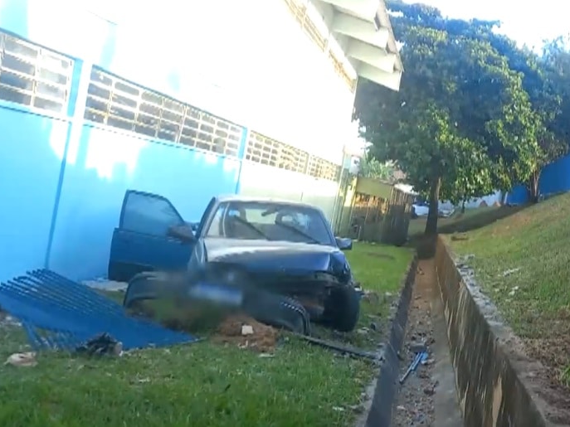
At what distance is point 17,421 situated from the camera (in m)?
4.28

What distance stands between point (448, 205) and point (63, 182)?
4906 centimetres

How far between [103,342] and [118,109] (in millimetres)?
5183

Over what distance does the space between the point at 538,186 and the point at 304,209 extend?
93.4ft

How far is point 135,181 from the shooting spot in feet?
38.0

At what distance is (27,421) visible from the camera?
4.30 metres

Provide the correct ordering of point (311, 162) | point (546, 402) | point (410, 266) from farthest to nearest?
1. point (311, 162)
2. point (410, 266)
3. point (546, 402)

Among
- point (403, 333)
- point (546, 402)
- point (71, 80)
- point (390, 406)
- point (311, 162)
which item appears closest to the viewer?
point (546, 402)

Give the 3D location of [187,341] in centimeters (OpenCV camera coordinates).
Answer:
(-85, 111, 726)

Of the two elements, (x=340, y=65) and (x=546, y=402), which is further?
(x=340, y=65)

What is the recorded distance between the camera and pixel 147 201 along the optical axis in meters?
10.1

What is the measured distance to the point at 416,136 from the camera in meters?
28.3

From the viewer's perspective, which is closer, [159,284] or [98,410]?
[98,410]

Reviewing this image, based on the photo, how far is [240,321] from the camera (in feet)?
25.7

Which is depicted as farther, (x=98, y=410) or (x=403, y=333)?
(x=403, y=333)

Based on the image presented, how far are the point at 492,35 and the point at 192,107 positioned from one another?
21982 mm

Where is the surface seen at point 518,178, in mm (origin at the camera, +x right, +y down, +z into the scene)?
(8419, -1258, 30217)

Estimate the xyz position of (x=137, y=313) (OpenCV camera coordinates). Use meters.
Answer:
(-1.42, 0.97, 8.07)

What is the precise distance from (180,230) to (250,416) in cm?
424

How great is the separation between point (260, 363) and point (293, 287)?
1.83 meters

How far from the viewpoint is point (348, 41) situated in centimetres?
2709

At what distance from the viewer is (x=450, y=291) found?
13.7 m

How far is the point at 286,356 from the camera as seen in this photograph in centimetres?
707
